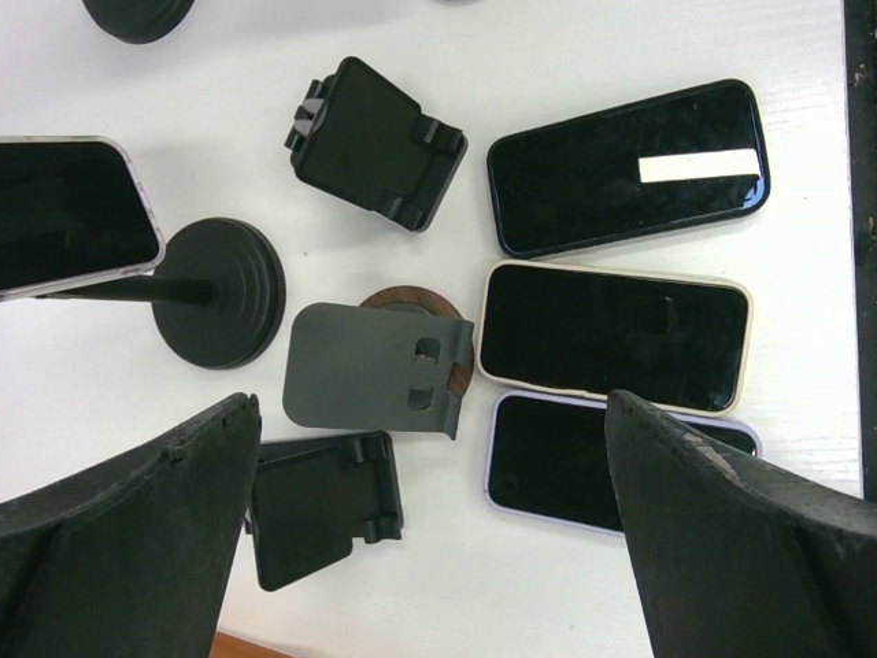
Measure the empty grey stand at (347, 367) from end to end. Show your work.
Real span ≈ 9.3 cm
Edge pixels: (286, 363), (450, 375)
Apparent span = √((450 - 286)² + (375 - 363)²) = 164 px
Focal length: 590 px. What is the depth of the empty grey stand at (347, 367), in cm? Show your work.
Distance = focal length · real span / apparent span = 590 · 9.3 / 164 = 33.5 cm
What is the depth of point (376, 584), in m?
0.405
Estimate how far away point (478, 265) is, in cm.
37.7
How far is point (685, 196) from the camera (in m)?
0.328
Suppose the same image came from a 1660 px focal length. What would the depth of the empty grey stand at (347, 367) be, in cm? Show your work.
Distance = focal length · real span / apparent span = 1660 · 9.3 / 164 = 94.1 cm
